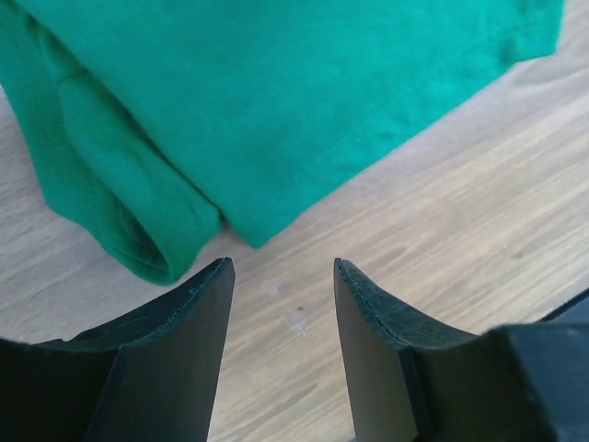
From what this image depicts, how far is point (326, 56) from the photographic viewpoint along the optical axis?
132 mm

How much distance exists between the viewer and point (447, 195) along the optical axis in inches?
8.24

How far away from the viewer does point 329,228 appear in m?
0.19

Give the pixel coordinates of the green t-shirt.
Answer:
[276,92]

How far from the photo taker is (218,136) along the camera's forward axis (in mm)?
131

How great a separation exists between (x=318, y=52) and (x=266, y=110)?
0.03m

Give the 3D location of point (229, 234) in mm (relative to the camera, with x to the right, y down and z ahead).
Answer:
(-31, 4, 166)

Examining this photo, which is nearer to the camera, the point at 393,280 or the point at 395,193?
the point at 395,193

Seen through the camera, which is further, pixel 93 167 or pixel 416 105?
pixel 416 105

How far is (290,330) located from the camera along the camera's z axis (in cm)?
21.3

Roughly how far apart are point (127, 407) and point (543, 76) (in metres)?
0.24

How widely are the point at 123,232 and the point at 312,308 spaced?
0.379ft

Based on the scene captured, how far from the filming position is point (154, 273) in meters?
0.14

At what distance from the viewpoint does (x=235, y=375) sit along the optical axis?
21.3cm

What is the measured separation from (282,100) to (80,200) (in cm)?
8.1

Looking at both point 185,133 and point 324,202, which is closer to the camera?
point 185,133

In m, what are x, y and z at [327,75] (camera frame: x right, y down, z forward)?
(0.011, -0.057, 0.136)

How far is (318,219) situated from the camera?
0.596 ft
